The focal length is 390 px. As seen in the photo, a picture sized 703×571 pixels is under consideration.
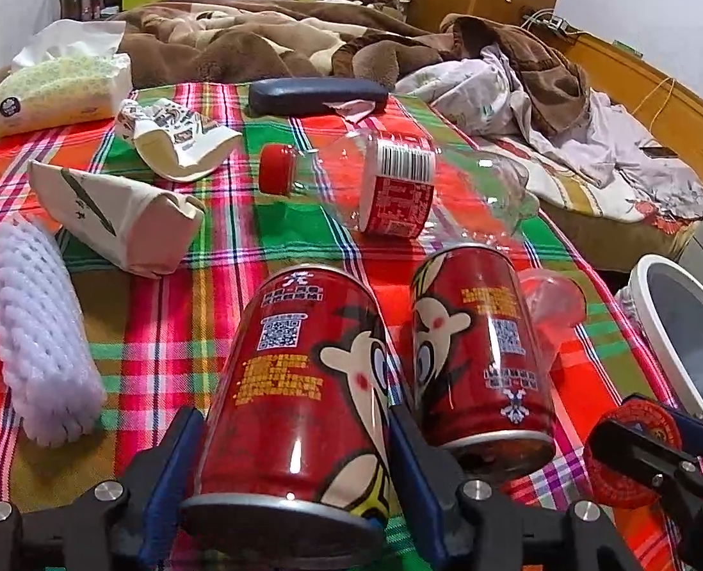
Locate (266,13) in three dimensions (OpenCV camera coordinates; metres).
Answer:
(-0.208, -0.780, 0.908)

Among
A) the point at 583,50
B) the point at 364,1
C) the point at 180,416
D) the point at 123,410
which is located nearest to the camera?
the point at 180,416

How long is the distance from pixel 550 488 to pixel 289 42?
0.823m

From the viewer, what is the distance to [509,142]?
31.84 inches

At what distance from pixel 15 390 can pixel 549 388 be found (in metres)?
0.181

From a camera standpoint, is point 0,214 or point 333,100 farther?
point 333,100

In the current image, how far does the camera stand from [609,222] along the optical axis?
73.9 cm

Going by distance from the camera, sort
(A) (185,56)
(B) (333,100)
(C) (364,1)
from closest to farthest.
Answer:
(B) (333,100) < (A) (185,56) < (C) (364,1)

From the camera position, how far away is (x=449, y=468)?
0.085 meters

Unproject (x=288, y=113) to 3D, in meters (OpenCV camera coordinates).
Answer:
(-0.053, -0.158, 0.332)

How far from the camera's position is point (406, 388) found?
0.156 m

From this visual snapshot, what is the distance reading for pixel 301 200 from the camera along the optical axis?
23.8cm

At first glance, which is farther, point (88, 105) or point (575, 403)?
point (88, 105)

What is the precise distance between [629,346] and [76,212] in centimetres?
33.7

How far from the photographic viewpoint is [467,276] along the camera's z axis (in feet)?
0.478

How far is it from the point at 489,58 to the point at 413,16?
6.035 feet

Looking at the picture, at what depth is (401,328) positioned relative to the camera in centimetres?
18.2

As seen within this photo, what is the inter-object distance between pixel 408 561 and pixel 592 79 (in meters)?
2.078

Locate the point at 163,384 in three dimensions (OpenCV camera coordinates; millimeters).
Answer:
(-71, 37, 133)

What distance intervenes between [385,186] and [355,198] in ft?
0.205

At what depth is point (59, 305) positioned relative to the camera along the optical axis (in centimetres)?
11.4

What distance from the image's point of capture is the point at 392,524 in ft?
0.381
